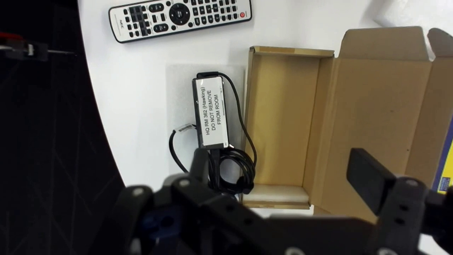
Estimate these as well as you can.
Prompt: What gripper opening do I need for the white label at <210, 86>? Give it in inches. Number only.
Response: 1.6

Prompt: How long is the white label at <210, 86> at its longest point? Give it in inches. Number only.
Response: 4.0

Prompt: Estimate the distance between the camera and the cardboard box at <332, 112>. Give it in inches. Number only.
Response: 15.4

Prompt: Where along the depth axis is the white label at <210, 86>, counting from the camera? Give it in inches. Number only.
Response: 15.7

